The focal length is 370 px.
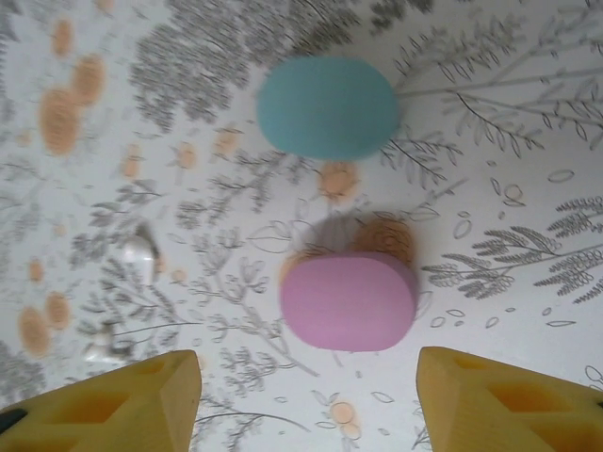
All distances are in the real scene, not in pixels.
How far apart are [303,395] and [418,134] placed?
144mm

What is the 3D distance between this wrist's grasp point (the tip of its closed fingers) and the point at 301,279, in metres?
0.068

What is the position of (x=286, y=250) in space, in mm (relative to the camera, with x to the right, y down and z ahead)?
(-9, 13, 190)

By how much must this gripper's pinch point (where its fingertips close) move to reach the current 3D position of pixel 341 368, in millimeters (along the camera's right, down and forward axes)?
(17, 36, 90)

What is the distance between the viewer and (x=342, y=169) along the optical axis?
0.567ft

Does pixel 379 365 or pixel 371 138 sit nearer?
pixel 371 138

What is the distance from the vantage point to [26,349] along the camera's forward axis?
0.306 m

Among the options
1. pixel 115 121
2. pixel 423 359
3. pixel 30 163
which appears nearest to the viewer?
pixel 423 359

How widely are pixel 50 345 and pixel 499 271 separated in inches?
12.80

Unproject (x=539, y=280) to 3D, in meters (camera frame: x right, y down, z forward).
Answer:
(0.092, 0.021, 0.143)

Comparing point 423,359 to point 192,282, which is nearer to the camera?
point 423,359

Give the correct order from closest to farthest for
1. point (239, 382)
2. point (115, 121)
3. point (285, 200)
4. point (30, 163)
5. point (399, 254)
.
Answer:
point (399, 254), point (285, 200), point (239, 382), point (115, 121), point (30, 163)

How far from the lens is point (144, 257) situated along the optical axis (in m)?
0.224

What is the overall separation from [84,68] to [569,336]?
30.6 centimetres

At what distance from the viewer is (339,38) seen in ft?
0.547

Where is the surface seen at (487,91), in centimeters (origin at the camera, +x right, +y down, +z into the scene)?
(7.2, -5.3, 14.4)

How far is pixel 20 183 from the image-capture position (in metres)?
0.285

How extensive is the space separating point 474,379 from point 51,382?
341 mm

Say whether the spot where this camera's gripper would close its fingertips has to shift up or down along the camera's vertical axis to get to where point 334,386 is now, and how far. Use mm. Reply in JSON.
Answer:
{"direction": "down", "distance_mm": 46}

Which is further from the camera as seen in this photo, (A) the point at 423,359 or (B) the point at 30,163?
(B) the point at 30,163

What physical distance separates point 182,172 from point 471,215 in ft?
0.512

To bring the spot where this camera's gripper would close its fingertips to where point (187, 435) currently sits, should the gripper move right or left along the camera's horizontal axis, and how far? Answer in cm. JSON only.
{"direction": "left", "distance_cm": 2.9}

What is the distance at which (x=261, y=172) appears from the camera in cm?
19.1

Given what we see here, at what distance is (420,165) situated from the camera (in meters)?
0.157

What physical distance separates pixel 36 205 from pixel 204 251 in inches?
6.51

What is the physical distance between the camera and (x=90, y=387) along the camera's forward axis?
0.072 meters

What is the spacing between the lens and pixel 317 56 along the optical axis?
0.565 ft
